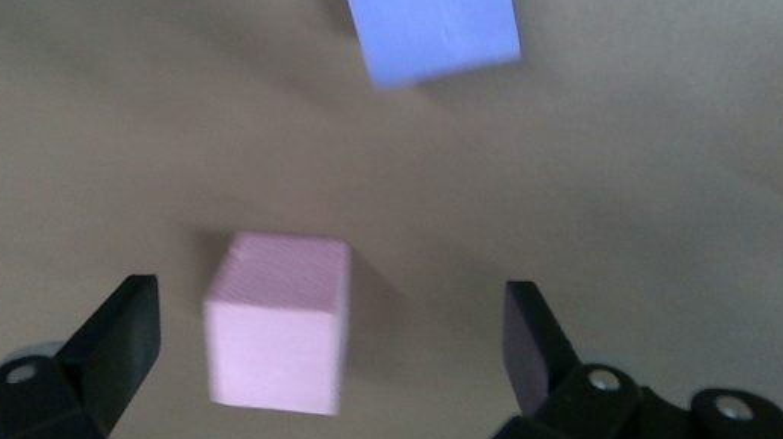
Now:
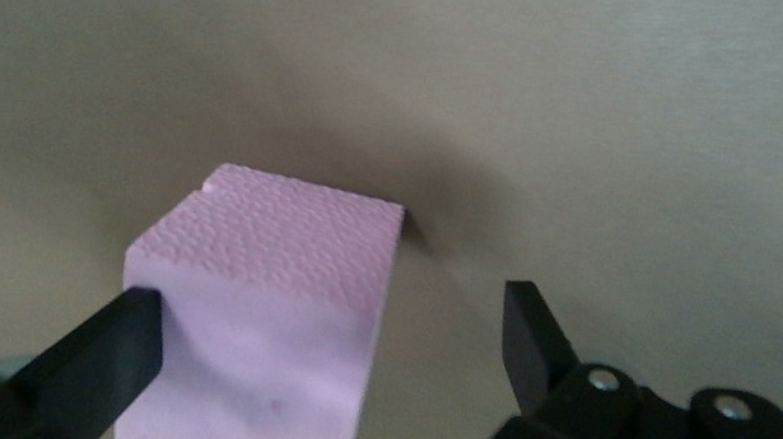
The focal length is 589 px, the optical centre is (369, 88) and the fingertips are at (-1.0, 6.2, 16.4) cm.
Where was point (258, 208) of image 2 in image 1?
[264, 263]
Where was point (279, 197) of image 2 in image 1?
[277, 252]
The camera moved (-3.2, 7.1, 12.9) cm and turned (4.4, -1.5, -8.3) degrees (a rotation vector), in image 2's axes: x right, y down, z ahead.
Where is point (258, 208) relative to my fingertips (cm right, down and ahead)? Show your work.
In image 1: (264, 263)
Lens distortion: small
Without the rotation = (264, 263) rotated by (-4.4, 1.5, 8.3) degrees = (249, 296)
Shift in y = 296 - 208 = 88 px
Pixels from centre = 296 - 88 = 208 px
Depth = (focal length * move down - pixels from centre * move ahead) / shift = (589 * 7.1 - 208 * 12.9) / 88 = (4181.9 - 2683.2) / 88 = 1498.7 / 88 = 17.0 cm
Right of the camera = (x - centre x) * depth / focal length = (258 - 369) * 17.0 / 589 = -3.2 cm
Down from the camera = (y - centre y) * depth / focal length = (208 - 88) * 17.0 / 589 = 3.5 cm
From the fingertips = (right, down, depth) - fingertips = (-3.2, 3.5, 17.0) - (-1.0, 6.2, 16.4) = (-2.2, -2.7, 0.6) cm
Between the fingers? no
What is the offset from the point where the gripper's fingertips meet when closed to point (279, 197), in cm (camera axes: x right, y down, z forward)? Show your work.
In image 1: (277, 252)
Lens distortion: small
Without the rotation = (277, 252) rotated by (-4.4, 1.5, 8.3) degrees = (264, 287)
Shift in y = 287 - 197 = 90 px
Pixels from centre = 287 - 88 = 199 px
Depth = (focal length * move down - pixels from centre * move ahead) / shift = (589 * 7.1 - 199 * 12.9) / 90 = (4181.9 - 2567.1) / 90 = 1614.8 / 90 = 17.9 cm
Right of the camera = (x - centre x) * depth / focal length = (279 - 369) * 17.9 / 589 = -2.7 cm
Down from the camera = (y - centre y) * depth / focal length = (197 - 88) * 17.9 / 589 = 3.3 cm
From the fingertips = (right, down, depth) - fingertips = (-2.7, 3.3, 17.9) - (-1.0, 6.2, 16.4) = (-1.7, -2.9, 1.5) cm
Between the fingers? no
